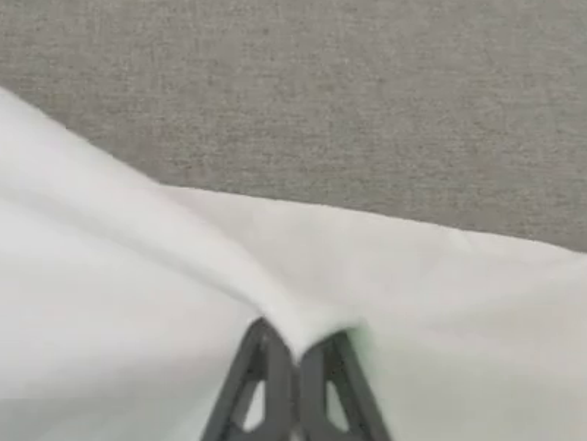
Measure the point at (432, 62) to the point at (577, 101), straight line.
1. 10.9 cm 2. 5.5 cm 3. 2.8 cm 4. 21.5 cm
2
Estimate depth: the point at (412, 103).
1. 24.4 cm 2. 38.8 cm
1
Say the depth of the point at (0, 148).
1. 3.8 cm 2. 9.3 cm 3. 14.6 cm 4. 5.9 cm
3
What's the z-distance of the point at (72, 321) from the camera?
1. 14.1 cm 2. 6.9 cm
1
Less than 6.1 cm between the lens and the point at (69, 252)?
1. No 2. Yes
1
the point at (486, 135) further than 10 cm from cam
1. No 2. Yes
2
